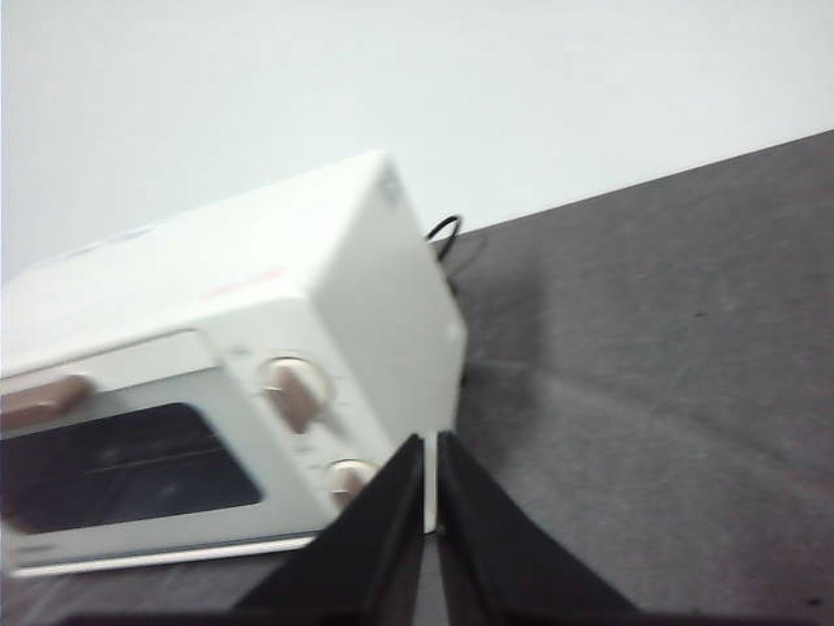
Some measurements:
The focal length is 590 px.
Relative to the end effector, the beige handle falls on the left.
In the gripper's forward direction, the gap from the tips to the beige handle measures 6.3 inches.
